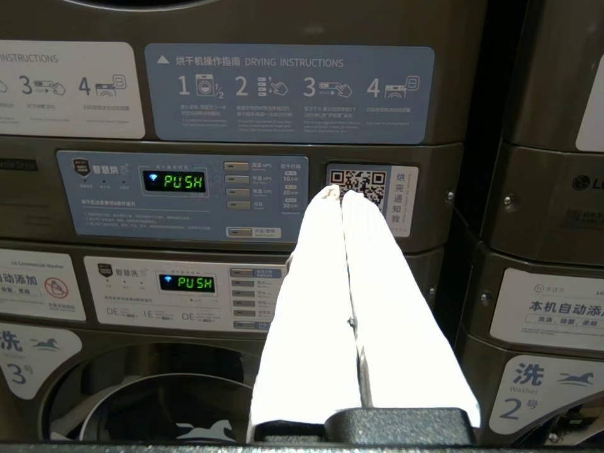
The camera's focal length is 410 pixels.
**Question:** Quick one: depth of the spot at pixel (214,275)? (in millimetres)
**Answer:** About 509 millimetres

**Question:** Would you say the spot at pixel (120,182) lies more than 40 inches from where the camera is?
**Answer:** No

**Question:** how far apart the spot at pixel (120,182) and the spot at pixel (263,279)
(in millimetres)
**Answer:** About 200 millimetres

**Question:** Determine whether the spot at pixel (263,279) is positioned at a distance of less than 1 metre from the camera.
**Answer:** Yes

